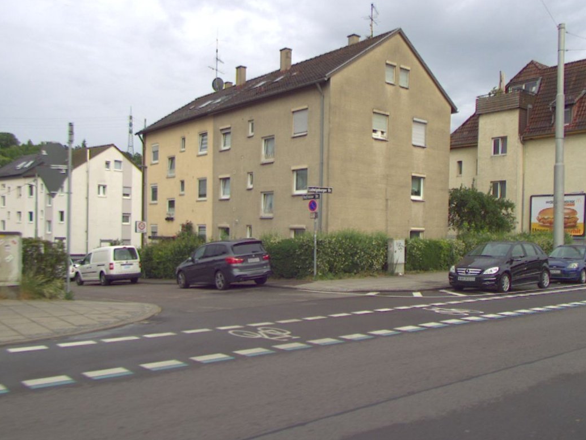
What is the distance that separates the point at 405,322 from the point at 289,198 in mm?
17141

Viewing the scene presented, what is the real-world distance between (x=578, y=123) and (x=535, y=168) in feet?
13.1

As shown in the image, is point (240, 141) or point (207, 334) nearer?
point (207, 334)

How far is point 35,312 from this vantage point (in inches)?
413

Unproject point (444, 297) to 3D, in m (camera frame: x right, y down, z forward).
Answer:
(4.12, 2.03, 15.44)

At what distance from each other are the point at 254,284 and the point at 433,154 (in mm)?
14443

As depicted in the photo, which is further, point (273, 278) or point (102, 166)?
point (102, 166)

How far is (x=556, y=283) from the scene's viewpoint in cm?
2071

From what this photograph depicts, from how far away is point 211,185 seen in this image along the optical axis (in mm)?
32966

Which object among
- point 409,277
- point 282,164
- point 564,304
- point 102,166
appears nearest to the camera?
point 564,304

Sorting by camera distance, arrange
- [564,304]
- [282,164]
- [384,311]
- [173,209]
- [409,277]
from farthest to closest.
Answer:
1. [173,209]
2. [282,164]
3. [409,277]
4. [564,304]
5. [384,311]

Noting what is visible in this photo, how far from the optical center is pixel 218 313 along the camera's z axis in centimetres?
1204

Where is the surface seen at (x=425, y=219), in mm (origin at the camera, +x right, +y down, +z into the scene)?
(6836, -22, 29499)

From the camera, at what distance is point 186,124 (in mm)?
35392

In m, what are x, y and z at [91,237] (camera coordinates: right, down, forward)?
(-20.38, 1.68, 56.14)

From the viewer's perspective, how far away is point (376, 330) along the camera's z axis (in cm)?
958

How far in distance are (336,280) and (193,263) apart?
5156mm

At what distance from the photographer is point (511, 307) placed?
13.2 metres

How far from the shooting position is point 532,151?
1601 inches

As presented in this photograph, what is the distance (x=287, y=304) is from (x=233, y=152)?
61.7 ft

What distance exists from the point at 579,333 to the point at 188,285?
46.6ft

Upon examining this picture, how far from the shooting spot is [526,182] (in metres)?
40.9

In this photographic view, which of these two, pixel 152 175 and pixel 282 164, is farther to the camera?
pixel 152 175
